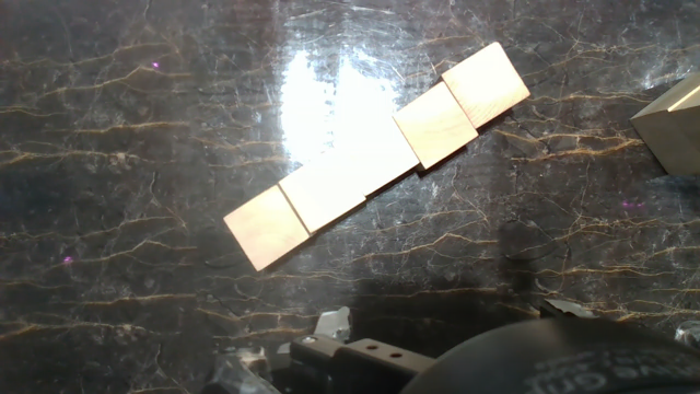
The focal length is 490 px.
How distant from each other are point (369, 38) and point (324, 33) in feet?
0.126

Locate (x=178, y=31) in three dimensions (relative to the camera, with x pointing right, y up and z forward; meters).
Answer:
(-0.151, 0.143, 0.422)

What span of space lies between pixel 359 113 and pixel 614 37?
22.4 cm

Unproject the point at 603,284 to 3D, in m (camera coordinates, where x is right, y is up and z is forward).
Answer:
(0.210, -0.072, 0.426)

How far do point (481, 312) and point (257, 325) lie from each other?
0.193 m

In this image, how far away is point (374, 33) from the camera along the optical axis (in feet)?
1.383

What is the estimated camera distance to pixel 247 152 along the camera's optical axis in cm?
42.4

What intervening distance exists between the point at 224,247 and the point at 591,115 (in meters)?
0.332

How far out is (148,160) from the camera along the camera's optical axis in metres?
0.425

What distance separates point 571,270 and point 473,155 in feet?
0.425

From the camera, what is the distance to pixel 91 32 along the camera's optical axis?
422 millimetres

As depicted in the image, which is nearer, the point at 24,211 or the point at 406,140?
the point at 406,140

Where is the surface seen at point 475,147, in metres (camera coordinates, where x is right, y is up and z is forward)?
(0.101, 0.045, 0.423)

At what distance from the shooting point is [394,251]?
0.426 m

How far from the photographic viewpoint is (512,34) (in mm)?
421

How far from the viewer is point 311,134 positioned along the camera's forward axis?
42.4 cm

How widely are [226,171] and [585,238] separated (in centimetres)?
31.2

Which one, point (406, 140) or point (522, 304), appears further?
point (522, 304)

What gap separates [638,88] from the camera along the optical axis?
42.1 centimetres

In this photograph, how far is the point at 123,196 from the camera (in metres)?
0.425
